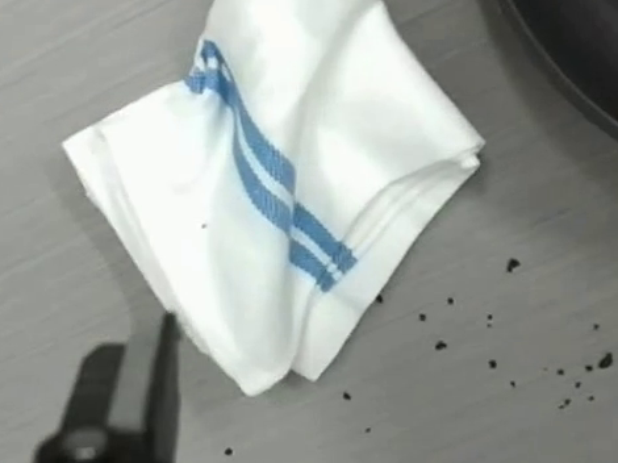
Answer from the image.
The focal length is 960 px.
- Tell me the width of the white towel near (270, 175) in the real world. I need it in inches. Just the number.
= 6.2
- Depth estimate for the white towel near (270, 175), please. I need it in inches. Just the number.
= 16.2
